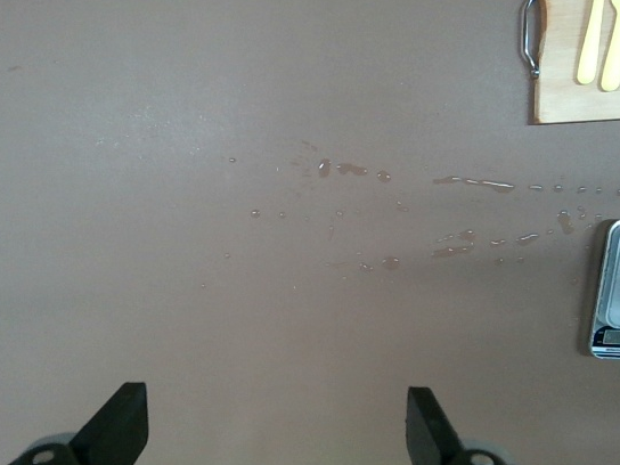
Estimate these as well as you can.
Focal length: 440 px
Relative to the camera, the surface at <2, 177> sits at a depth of 61.8 cm.
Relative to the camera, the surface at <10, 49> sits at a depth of 58.7 cm.
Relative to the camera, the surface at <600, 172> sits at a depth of 60.4 cm.
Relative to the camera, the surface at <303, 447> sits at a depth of 68.9 cm.
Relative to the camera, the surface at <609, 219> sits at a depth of 61.6 cm.
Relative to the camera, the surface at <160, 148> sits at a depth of 60.8 cm.
